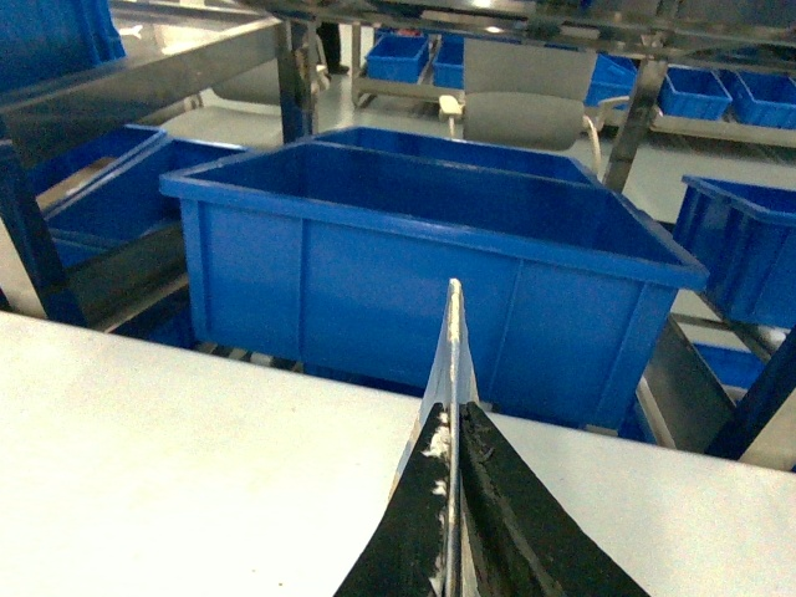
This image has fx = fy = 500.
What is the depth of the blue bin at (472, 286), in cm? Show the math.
Real span ≈ 42.6 cm
Edge pixels: (185, 237), (664, 319)
Span in pixels = √((664 − 185)² + (319 − 237)²) = 486 px
Distance = focal length × real span ÷ span in pixels = 500 × 42.6 ÷ 486 = 43.8 cm
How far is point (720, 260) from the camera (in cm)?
78.1
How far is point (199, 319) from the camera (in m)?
0.50
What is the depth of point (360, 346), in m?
0.48
